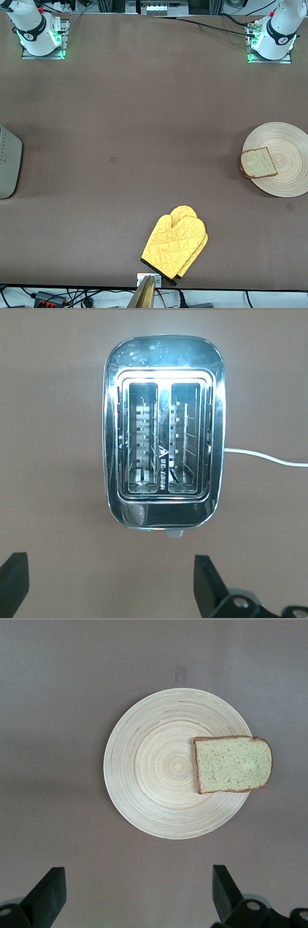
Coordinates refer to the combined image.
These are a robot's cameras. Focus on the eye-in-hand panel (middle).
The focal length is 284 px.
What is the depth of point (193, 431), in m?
0.402
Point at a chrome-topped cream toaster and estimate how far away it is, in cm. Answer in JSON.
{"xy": [163, 432], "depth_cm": 36.5}
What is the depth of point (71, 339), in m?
0.515
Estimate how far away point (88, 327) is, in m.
0.512
